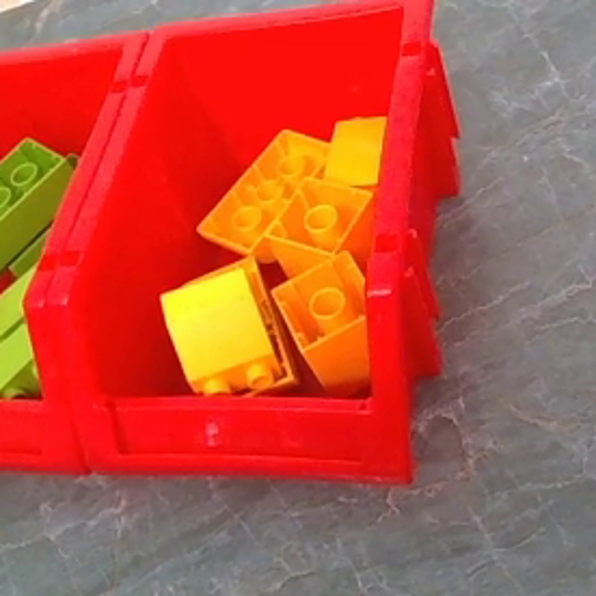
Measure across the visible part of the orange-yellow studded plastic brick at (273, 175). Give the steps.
Real size ≈ 6.1 cm
Opposite edges: (230, 250), (298, 135)
Size in the image = √((298 − 230)² + (250 − 135)²) = 134 px
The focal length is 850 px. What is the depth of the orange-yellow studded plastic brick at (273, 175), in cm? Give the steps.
Distance = focal length × real size / size in the image = 850 × 6.1 / 134 = 38.7 cm
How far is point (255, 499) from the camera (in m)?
0.32
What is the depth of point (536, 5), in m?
0.42
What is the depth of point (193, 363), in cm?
29.1
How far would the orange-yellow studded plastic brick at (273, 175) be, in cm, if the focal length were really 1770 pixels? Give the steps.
Distance = focal length × real size / size in the image = 1770 × 6.1 / 134 = 80.6 cm
